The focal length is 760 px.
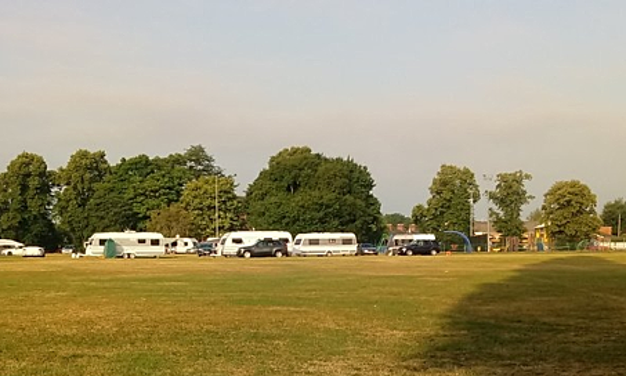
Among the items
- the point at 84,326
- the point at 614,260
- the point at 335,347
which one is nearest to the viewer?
the point at 335,347

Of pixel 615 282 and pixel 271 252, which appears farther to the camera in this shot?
pixel 271 252

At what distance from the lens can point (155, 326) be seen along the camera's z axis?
16.5m

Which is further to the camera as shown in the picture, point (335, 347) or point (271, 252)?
point (271, 252)

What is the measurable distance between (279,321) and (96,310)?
5791 millimetres

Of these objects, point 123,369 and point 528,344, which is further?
point 528,344

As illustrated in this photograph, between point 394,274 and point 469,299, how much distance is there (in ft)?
51.3

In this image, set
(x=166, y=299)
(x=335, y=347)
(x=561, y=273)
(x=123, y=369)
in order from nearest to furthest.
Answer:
1. (x=123, y=369)
2. (x=335, y=347)
3. (x=166, y=299)
4. (x=561, y=273)

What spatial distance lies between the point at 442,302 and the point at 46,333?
11.5 meters

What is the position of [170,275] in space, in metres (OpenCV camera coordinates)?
(-7.19, 4.47, 38.70)

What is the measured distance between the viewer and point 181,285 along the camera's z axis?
30.9 metres

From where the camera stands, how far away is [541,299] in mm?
22799

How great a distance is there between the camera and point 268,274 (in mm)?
39439

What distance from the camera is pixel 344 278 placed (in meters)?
34.9

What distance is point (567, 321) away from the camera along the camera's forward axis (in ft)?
55.6

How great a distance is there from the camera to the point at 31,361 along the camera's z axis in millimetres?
12065

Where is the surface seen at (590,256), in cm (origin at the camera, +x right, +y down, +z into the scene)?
(2538, 624, 6746)

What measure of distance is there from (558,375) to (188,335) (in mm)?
7558

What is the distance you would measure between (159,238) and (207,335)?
6544 centimetres

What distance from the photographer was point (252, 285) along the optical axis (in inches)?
1197

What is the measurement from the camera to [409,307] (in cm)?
2058

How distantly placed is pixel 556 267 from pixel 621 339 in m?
32.2

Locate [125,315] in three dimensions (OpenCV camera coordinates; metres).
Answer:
(-4.62, 3.16, 18.84)
